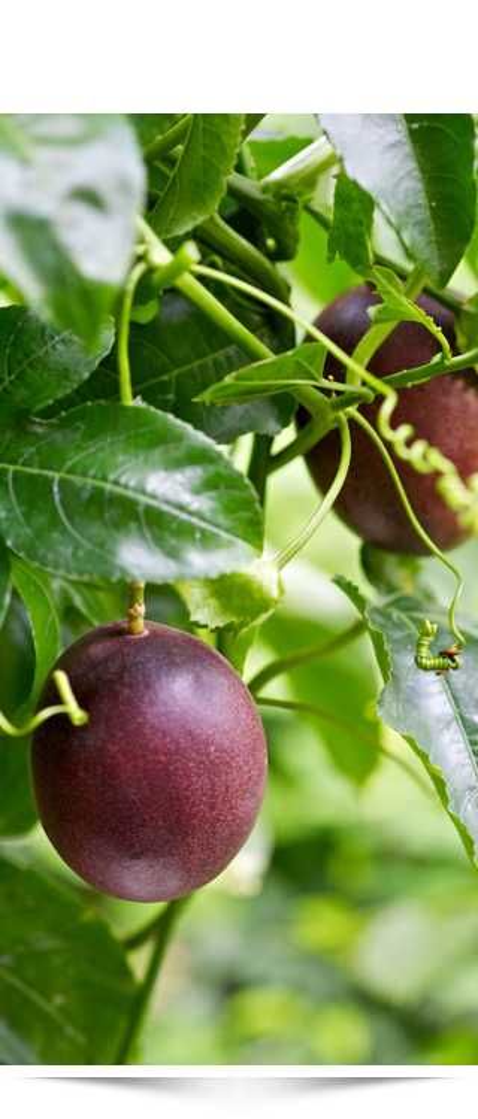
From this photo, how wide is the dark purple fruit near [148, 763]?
about 49 millimetres

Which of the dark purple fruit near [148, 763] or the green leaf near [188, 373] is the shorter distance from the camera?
the dark purple fruit

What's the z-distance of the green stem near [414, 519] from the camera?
about 549 millimetres

